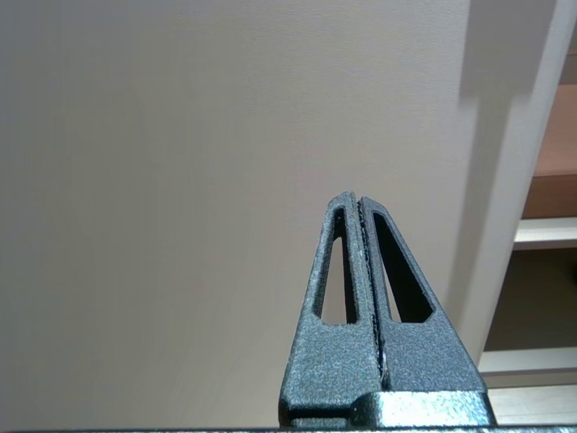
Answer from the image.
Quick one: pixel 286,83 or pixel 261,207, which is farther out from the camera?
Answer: pixel 261,207
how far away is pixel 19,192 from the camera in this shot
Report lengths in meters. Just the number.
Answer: 0.439
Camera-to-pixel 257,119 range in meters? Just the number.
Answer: 0.389
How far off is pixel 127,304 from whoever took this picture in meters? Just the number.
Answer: 0.523
